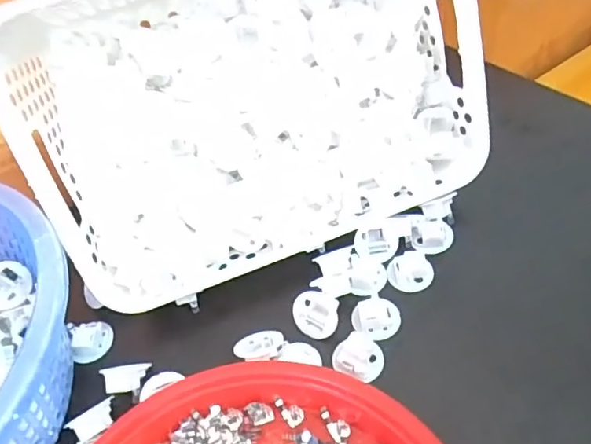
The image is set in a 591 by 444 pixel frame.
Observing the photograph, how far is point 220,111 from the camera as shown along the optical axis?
405mm

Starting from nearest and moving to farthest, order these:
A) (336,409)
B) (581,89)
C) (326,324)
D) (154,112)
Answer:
(336,409), (326,324), (154,112), (581,89)

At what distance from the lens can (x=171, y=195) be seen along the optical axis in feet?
1.31

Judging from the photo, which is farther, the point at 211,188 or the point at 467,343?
the point at 211,188

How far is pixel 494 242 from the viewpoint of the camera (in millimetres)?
405

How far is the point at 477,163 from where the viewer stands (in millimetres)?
412

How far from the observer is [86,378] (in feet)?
1.24

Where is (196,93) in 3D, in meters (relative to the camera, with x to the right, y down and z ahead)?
(-0.074, -0.097, 0.403)

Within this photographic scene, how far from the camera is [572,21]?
3.208 feet

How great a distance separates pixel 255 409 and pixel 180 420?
47 millimetres

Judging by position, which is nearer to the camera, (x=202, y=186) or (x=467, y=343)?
(x=467, y=343)

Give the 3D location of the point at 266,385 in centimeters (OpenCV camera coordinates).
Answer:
(-1.9, 10.4, 33.9)

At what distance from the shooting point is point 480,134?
1.336 ft

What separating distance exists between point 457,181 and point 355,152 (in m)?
0.08

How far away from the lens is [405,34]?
41.2 centimetres

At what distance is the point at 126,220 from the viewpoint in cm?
39.0

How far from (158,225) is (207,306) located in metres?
0.08

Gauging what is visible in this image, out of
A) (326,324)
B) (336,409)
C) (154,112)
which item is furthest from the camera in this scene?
(154,112)

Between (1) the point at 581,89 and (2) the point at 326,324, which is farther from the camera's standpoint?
(1) the point at 581,89

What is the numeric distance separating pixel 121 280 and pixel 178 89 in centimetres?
14.8

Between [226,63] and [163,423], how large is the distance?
10.02 inches

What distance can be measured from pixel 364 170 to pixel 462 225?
0.292 ft

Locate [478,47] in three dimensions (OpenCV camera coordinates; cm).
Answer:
(13.0, -12.4, 37.9)
